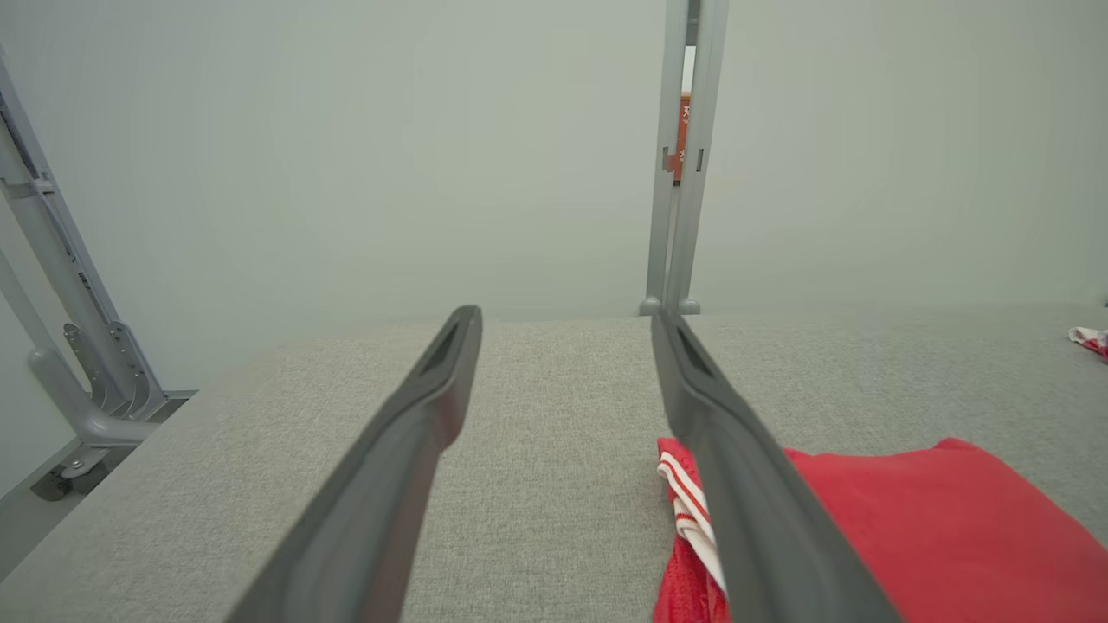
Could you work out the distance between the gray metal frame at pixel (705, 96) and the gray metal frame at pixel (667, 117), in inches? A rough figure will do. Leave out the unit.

2

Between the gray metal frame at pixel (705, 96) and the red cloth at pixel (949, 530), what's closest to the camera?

red cloth

